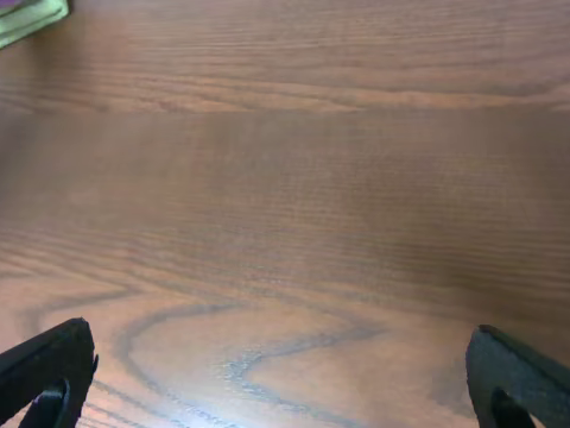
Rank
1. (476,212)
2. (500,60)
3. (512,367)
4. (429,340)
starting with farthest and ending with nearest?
(500,60) → (476,212) → (429,340) → (512,367)

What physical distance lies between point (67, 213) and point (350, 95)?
0.289 metres

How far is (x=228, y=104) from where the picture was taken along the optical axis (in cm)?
37.4

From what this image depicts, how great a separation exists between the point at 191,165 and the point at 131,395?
0.637 ft

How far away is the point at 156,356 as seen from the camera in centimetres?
28.8

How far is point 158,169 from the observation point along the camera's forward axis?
0.361 metres

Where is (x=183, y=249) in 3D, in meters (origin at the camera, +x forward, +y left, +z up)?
(0.320, 0.085, -0.029)

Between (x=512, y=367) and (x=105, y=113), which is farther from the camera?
(x=105, y=113)

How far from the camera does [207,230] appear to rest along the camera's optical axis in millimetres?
322

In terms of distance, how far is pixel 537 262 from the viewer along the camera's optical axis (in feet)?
0.837

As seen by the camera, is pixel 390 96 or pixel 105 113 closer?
pixel 390 96

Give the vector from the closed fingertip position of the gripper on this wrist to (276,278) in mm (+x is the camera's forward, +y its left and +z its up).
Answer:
(196, 5, -14)

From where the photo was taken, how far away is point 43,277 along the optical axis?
34.1cm

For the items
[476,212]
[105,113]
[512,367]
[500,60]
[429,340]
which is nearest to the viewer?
[512,367]

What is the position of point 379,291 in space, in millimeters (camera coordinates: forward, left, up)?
(270, -66, -54)

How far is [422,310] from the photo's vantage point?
0.259m

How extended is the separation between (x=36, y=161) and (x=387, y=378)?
40.2 cm

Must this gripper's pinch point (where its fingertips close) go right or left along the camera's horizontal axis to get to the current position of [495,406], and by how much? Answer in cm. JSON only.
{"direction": "right", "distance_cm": 4.8}

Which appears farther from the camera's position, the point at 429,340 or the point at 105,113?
the point at 105,113

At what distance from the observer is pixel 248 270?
0.298 meters

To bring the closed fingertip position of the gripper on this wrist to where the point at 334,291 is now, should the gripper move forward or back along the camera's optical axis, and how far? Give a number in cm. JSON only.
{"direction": "forward", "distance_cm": 18.2}

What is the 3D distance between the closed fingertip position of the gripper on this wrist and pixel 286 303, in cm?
18.9

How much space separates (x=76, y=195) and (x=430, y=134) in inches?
12.99

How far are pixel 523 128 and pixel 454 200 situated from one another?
0.080 m

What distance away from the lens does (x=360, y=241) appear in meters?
0.288

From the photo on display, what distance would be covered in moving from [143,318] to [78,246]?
10.1 cm

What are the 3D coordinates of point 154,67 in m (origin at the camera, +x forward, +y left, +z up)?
(0.421, 0.144, 0.162)
